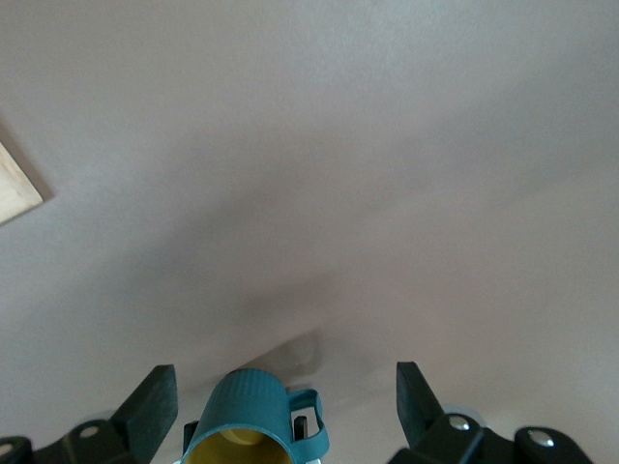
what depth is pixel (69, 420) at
Approximately 35.1 cm.

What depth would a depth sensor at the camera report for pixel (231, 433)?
Looks like 32.3 cm.

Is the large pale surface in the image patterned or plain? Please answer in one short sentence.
The surface is plain, with no printed pattern.

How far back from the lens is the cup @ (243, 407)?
Looks like 26.9 cm.

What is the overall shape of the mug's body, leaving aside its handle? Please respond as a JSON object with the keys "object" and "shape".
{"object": "mug body", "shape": "cylindrical"}

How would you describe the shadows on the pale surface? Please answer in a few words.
Soft and diffuse

